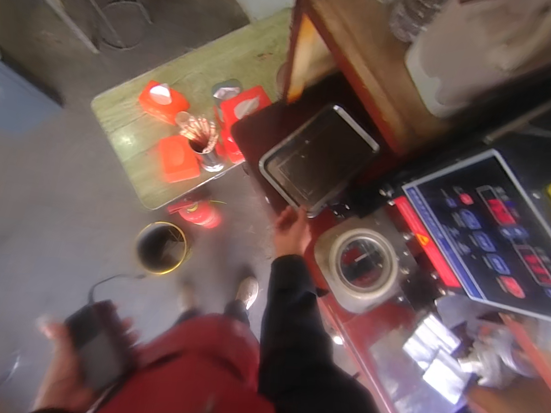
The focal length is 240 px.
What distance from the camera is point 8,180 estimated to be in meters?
1.25

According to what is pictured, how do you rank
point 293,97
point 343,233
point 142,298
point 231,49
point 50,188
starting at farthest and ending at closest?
point 50,188
point 142,298
point 231,49
point 293,97
point 343,233

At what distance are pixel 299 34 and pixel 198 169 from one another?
597 millimetres

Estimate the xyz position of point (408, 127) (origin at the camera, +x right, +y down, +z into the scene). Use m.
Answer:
(0.191, -0.113, 0.342)

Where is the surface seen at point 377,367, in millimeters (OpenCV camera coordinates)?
(242, 382, 567)

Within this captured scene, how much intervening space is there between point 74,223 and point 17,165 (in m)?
0.43

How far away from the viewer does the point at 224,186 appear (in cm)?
129.1

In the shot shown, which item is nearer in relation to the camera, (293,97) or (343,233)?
(343,233)

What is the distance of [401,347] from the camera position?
575 mm

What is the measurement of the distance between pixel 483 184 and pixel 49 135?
180.6cm

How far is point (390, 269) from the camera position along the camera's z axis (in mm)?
422

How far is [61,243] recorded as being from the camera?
1.18 metres

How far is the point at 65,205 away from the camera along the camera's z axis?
1.26 metres

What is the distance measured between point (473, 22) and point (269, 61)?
814 millimetres

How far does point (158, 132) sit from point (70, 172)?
30.14 inches

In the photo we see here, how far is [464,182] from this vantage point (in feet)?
0.83

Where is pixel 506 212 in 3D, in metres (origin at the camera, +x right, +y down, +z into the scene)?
(0.223, 0.006, 0.230)

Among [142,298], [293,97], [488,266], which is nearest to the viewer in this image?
[488,266]

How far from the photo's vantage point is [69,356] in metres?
0.36

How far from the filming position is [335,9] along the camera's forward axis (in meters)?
0.35

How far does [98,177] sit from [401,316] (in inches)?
61.12

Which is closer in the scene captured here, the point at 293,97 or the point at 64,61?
the point at 293,97

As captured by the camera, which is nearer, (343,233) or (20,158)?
(343,233)
